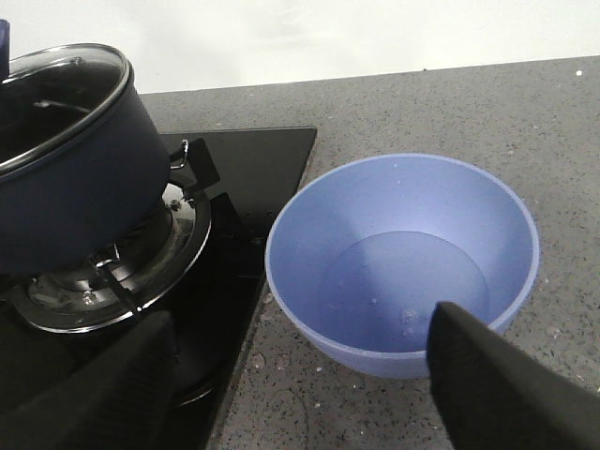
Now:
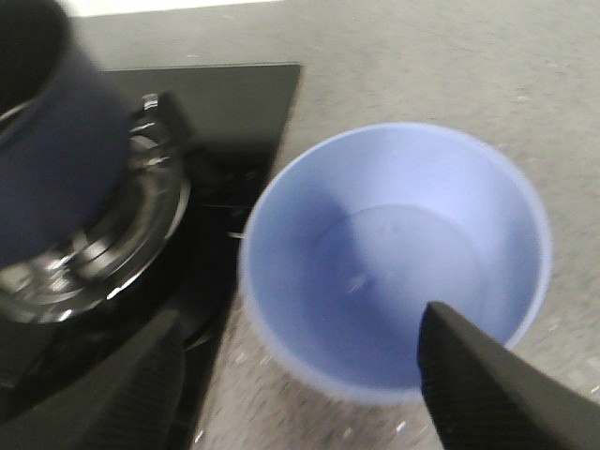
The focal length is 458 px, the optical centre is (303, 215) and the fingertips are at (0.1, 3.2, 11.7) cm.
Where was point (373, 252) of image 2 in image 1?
[383, 271]
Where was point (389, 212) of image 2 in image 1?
[397, 237]
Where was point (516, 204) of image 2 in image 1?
[511, 218]
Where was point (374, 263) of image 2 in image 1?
[384, 281]
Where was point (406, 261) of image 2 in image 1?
[415, 277]
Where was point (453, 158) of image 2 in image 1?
[453, 183]
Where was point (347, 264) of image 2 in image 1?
[359, 282]
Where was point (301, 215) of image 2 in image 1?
[316, 235]
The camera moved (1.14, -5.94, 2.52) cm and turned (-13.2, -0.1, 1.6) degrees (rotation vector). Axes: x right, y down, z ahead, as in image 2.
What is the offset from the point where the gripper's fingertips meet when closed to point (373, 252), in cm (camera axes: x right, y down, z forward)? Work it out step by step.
In image 1: (383, 271)
Lens distortion: small
With the camera's turn undone = (383, 271) rotated by (13.2, 0.1, -1.6) degrees = (384, 163)
Parallax in y = 163 - 252 = -89 px
Pixels from centre = 163 - 215 = -52 px
Depth = (focal length * move down - pixels from centre * move ahead) / parallax = (458 * (-5.94) - (-52) * 2.52) / (-89) = (-2720.52 - (-131.04)) / (-89) = -2589.48 / (-89) = 29.1 cm
Right of the camera = (x - centre x) * depth / focal length = (373 - 303) * 29.1 / 458 = 4.4 cm
Down from the camera = (y - centre y) * depth / focal length = (252 - 215) * 29.1 / 458 = 2.4 cm
From the fingertips = (right, down, depth) - fingertips = (4.4, 2.4, 29.1) - (0.1, 3.2, 11.7) = (4.3, -0.8, 17.4) cm
Would closing now pinch that exact spot? no
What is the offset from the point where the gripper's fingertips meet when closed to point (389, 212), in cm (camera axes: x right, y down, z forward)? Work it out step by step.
In image 1: (397, 237)
Lens distortion: small
With the camera's turn undone = (397, 237) rotated by (13.2, 0.1, -1.6) degrees = (398, 128)
Parallax in y = 128 - 212 = -84 px
Pixels from centre = 128 - 215 = -87 px
Depth = (focal length * move down - pixels from centre * move ahead) / parallax = (458 * (-5.94) - (-87) * 2.52) / (-84) = (-2720.52 - (-219.24)) / (-84) = -2501.28 / (-84) = 29.8 cm
Right of the camera = (x - centre x) * depth / focal length = (389 - 303) * 29.8 / 458 = 5.6 cm
Down from the camera = (y - centre y) * depth / focal length = (212 - 215) * 29.8 / 458 = -0.2 cm
From the fingertips = (right, down, depth) - fingertips = (5.6, -0.2, 29.8) - (0.1, 3.2, 11.7) = (5.5, -3.4, 18.1) cm
Would closing now pinch that exact spot? no
